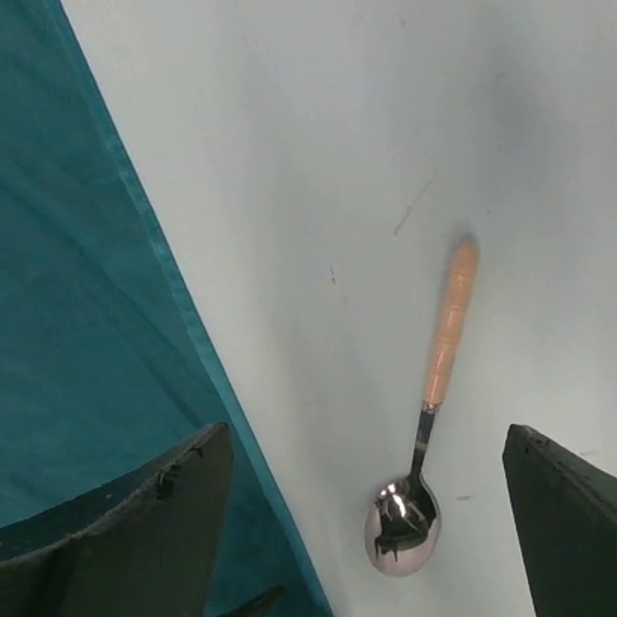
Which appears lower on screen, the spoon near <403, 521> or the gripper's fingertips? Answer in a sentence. In the image, the spoon near <403, 521> appears lower than the gripper's fingertips.
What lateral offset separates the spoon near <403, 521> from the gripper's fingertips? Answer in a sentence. The off-center distance of the spoon near <403, 521> from the gripper centerline is 1.7 centimetres right.
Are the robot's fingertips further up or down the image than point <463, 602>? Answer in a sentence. The robot's fingertips are further up in the image.
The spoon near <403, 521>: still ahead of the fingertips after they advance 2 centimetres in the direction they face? yes
